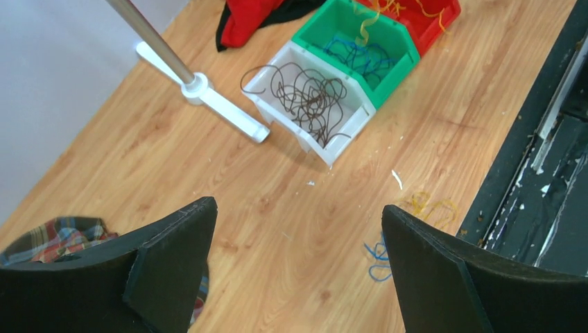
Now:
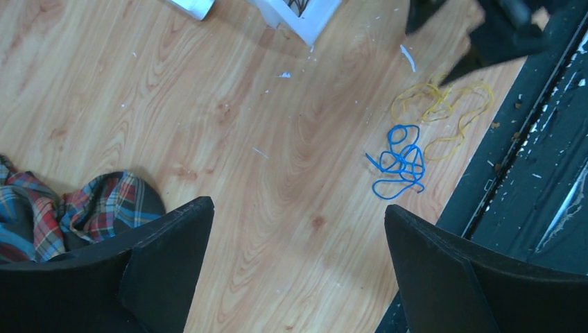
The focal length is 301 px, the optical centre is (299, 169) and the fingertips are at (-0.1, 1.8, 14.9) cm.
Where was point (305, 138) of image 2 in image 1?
[321, 228]
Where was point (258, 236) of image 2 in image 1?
[277, 302]
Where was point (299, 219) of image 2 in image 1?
[311, 292]
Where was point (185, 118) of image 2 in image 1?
[236, 206]
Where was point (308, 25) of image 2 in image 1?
[328, 153]
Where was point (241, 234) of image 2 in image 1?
[264, 299]
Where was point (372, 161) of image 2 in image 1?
[369, 250]
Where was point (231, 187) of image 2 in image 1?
[262, 261]
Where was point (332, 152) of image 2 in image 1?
[339, 241]
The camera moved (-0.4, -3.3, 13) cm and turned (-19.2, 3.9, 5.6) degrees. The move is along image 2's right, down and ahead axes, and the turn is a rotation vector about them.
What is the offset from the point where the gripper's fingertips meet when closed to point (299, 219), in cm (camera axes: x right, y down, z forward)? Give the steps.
Same point in image 1: (311, 292)
Lens distortion: small
With the camera's turn undone = (311, 292) rotated by (19.2, -3.9, -5.6) degrees = (297, 184)
Shift in y = 184 − 219 = -35 px
Pixels from centre = 184 − 169 = 15 px
Depth = (focal length × move down − pixels from centre × move ahead) ÷ shift = (301 × (-3.3) − 15 × 13) ÷ (-35) = (-993.3 − 195) ÷ (-35) = -1188.3 ÷ (-35) = 34.0 cm
Right of the camera = (x − centre x) × depth ÷ focal length = (299 − 299) × 34.0 ÷ 301 = 0.0 cm
Down from the camera = (y − centre y) × depth ÷ focal length = (219 − 169) × 34.0 ÷ 301 = 5.6 cm
From the fingertips = (right, down, depth) − fingertips = (0.0, 5.6, 34.0) − (-0.1, 1.8, 14.9) = (0.1, 3.8, 19.1) cm
Between the fingers? no
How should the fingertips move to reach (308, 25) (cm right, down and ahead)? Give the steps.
Same point in image 1: (328, 153)
Lens distortion: small, but there's too little parallax to triangulate reliably
Depth ≈ 29.8 cm
Right of the camera = (x − centre x) × depth ÷ focal length = (308 − 299) × 29.8 ÷ 301 = 0.9 cm
Down from the camera = (y − centre y) × depth ÷ focal length = (25 − 169) × 29.8 ÷ 301 = -14.3 cm
From the fingertips = (right, down, depth) − fingertips = (0.9, -14.3, 29.8) − (-0.1, 1.8, 14.9) = (1.0, -16.1, 14.9) cm
Between the fingers? no
